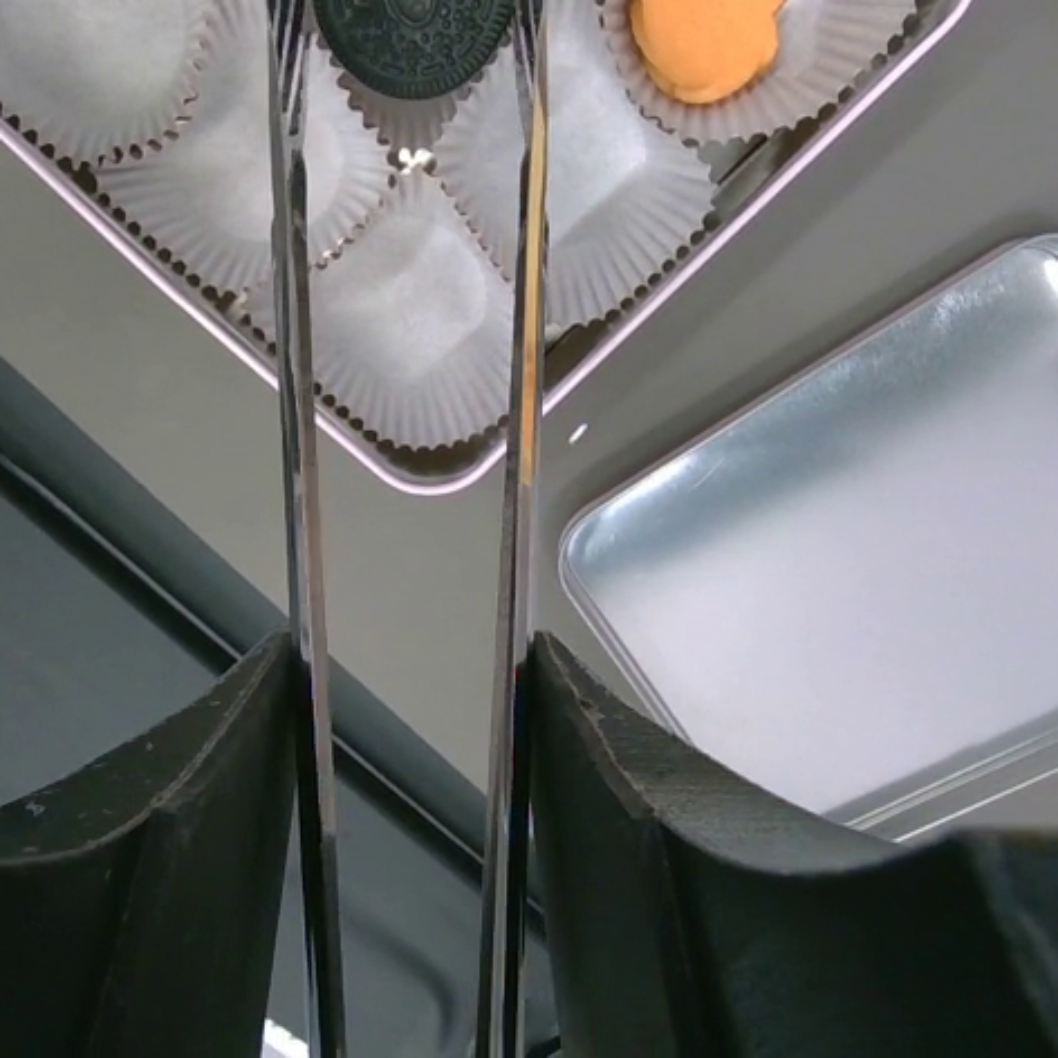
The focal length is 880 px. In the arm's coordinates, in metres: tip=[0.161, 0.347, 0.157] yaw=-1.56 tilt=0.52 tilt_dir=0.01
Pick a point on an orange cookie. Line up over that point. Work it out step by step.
Orange cookie: at (707, 36)
Going straight down, the gripper lands at: (416, 479)
Error right in the picture: about 0.072 m
Error up in the picture: about 0.111 m
Picture right, in the arm's axes = (cos(yaw), sin(yaw)) = (cos(-1.56), sin(-1.56)) = (0.011, -1.000)
Picture up, in the arm's axes = (-sin(yaw), cos(yaw)) = (1.000, 0.011)
Move = error right * picture right + error up * picture up = 0.072 * (0.011, -1.000) + 0.111 * (1.000, 0.011) = (0.112, -0.071) m
New position = tip + move = (0.161, 0.347) + (0.112, -0.071) = (0.273, 0.276) m
Distance to move = sqrt(0.112^2 + (-0.071)^2) = 0.133 m
Lined up before moving (within 0.02 m)? 0.133 >= 0.02, so no
